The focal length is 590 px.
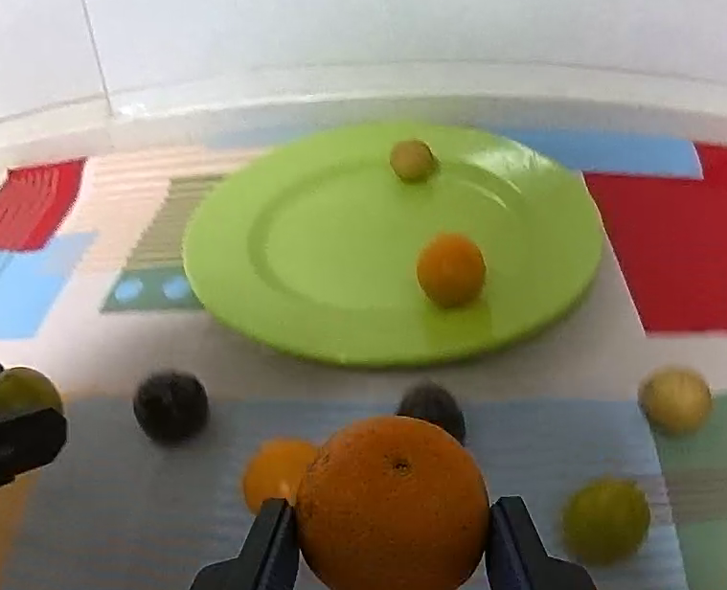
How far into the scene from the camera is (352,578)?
103 mm

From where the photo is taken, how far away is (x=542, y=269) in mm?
268

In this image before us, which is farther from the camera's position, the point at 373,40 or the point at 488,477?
the point at 373,40

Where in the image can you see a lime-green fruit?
[604, 518]

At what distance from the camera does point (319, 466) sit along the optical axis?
0.368 feet

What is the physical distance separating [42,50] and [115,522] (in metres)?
0.361

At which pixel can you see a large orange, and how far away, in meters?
(394, 516), 0.101 meters

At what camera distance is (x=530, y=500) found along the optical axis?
19.1 cm

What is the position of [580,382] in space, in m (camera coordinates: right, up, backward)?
(0.090, -0.035, -0.231)

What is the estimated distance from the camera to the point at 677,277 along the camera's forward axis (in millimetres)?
278

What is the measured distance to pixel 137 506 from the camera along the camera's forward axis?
0.201 meters

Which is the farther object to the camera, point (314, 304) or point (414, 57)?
point (414, 57)

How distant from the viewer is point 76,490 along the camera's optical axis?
0.207 metres

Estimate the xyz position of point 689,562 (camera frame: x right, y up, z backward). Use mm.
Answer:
(111, -89, -163)

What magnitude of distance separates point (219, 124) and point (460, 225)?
7.64 inches

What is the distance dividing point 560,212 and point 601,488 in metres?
0.172

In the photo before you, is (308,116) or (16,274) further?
(308,116)

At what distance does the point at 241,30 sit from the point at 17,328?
0.238 m

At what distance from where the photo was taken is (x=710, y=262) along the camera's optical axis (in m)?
0.285
